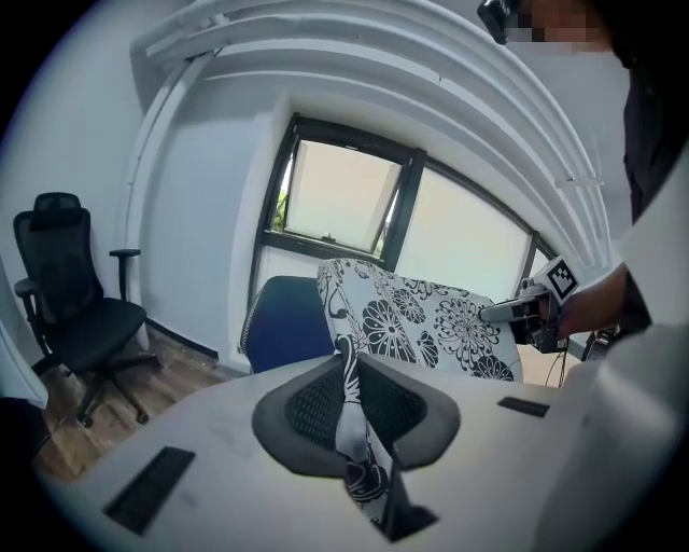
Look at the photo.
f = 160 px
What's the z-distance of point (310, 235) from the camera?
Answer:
1.212 meters.
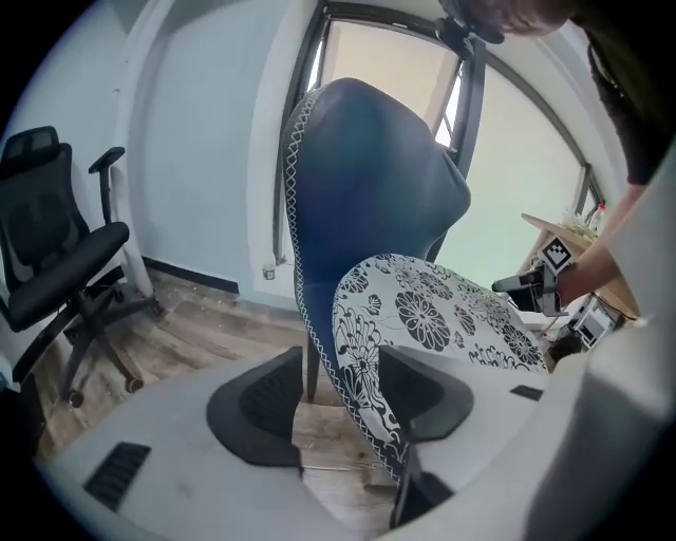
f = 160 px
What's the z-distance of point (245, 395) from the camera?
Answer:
0.052 meters.
